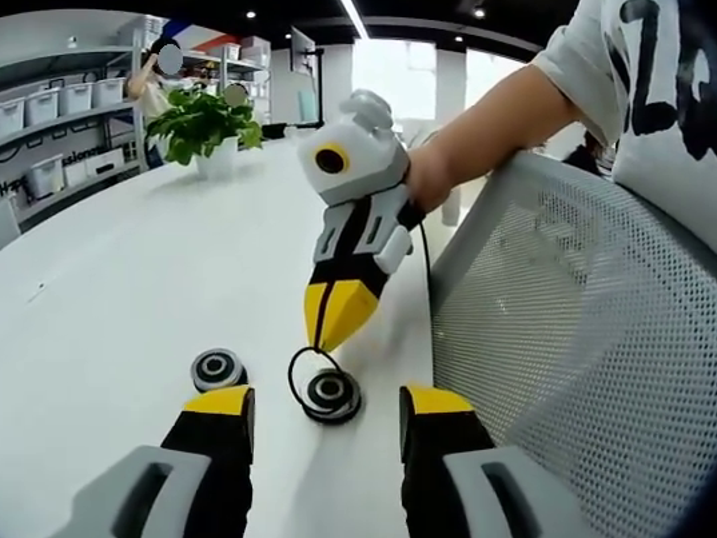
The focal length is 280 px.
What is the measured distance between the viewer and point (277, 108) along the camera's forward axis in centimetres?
448.3

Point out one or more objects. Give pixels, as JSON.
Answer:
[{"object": "thin black rubber ring", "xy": [305, 365]}]

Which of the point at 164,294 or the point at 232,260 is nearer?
the point at 164,294

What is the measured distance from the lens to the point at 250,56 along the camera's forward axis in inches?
126.85

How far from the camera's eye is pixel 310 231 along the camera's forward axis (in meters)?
0.447

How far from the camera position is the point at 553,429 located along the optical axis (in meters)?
0.143

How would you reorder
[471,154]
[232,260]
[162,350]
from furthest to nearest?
[232,260] → [471,154] → [162,350]

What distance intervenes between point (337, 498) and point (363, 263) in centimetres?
15.4

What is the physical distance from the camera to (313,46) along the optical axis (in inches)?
70.08

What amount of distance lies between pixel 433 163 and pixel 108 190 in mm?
1191

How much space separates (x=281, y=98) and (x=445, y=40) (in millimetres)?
3430

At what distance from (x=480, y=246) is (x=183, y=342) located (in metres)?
0.329

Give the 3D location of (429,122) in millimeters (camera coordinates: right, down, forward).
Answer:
(1409, -2812, 4821)

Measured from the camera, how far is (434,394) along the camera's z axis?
10.0 centimetres

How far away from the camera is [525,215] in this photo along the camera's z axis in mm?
244

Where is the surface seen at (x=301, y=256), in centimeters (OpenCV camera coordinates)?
(-7.7, -1.6, 37.6)

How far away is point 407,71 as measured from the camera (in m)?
4.415

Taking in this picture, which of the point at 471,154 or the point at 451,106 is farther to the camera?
the point at 451,106
